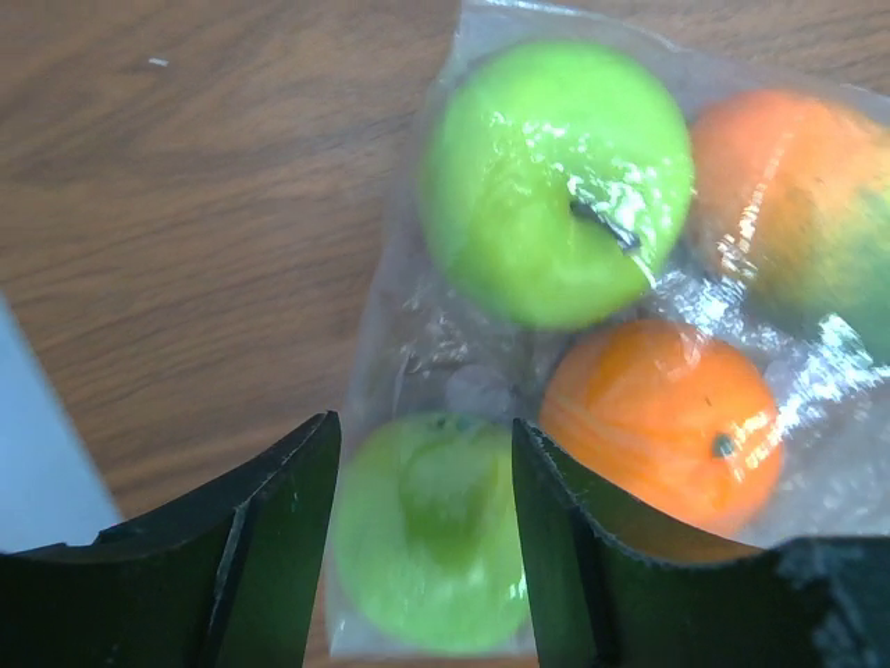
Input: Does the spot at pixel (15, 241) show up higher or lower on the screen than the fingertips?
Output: Higher
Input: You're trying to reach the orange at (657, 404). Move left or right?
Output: right
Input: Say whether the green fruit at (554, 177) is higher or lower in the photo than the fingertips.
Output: Higher
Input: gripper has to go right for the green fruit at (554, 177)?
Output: Yes
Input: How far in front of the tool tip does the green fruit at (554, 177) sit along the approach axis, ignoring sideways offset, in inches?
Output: 1.3
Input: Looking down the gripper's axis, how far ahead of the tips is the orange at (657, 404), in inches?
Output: 0.2
